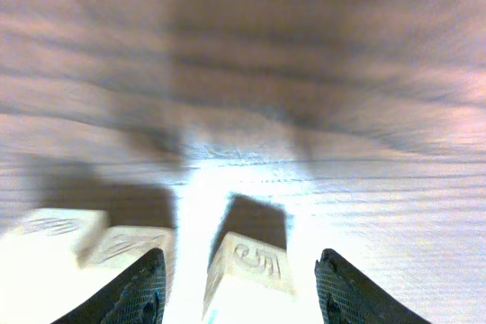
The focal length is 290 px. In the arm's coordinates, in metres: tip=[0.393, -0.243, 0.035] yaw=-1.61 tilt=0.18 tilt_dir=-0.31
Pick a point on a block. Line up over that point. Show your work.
Block: pixel (249, 291)
Spot straight below the gripper: (232, 217)
Gap right in the picture ≈ 0.004 m
Gap up in the picture ≈ -0.012 m
Picture right, in the arm's axes = (cos(yaw), sin(yaw)) = (cos(-1.61), sin(-1.61)) = (-0.039, -0.999)
Picture up, in the arm's axes = (-sin(yaw), cos(yaw)) = (0.999, -0.039)
Move = gap right * picture right + gap up * picture up = 0.004 * (-0.039, -0.999) + (-0.012) * (0.999, -0.039) = (-0.012, -0.004) m
Target = tip + move = (0.393, -0.243) + (-0.012, -0.004) = (0.381, -0.247) m
Length of the move = sqrt((-0.012)^2 + (-0.004)^2) = 0.013 m
Lined up to begin with (within 0.02 m)? 0.013 < 0.02, so yes
